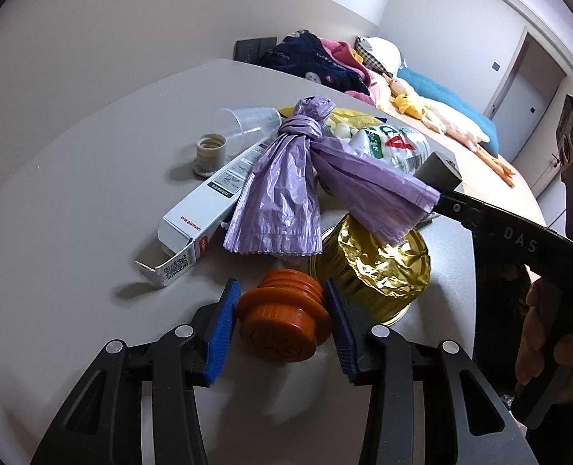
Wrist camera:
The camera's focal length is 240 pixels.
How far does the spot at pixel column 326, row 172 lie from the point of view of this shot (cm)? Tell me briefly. That's 15.1 cm.
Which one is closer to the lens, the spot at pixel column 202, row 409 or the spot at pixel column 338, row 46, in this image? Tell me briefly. The spot at pixel column 202, row 409, I think.
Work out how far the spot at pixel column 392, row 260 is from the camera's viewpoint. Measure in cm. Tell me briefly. 13.1 cm from the camera.
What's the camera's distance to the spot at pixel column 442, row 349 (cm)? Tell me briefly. It's roughly 6.2 cm from the lens.
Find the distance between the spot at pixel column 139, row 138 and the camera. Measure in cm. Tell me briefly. It's about 20.2 cm away.
